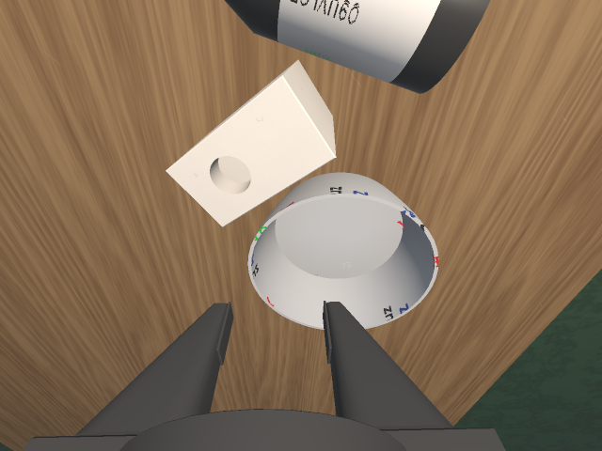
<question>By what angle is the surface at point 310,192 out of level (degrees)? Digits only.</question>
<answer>81</answer>
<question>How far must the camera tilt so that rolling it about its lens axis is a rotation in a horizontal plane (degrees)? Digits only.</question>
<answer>35</answer>
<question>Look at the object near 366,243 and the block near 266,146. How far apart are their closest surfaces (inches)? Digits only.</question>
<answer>0.6</answer>
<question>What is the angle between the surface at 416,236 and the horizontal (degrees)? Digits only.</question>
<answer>78</answer>
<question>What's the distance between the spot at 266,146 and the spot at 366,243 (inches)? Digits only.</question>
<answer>4.8</answer>
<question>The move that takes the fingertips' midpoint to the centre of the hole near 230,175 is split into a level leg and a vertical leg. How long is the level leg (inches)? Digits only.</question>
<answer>2.1</answer>
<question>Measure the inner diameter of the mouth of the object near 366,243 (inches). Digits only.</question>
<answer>4.2</answer>
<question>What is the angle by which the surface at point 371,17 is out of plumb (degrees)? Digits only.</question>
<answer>72</answer>
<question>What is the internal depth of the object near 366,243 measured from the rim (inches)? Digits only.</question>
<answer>1.6</answer>
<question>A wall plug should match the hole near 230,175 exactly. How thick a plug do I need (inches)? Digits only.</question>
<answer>0.7</answer>
